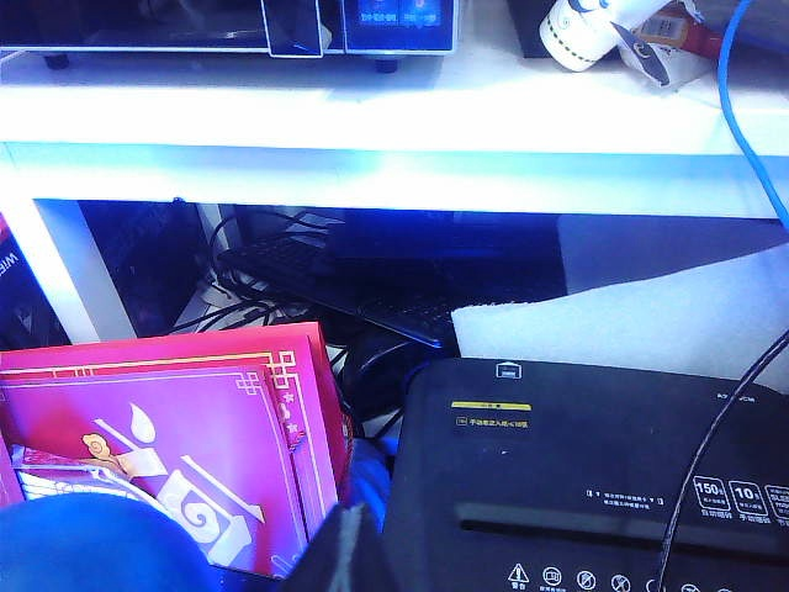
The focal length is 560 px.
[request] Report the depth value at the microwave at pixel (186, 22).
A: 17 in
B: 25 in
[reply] A
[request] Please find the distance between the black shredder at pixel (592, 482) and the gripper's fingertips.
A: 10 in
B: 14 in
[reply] B
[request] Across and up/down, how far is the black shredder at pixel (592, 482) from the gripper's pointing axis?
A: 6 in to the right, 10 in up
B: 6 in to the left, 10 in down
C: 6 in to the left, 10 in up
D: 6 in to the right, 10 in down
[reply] D
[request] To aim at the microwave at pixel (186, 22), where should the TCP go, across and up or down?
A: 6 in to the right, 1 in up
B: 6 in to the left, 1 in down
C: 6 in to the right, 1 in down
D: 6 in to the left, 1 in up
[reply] D
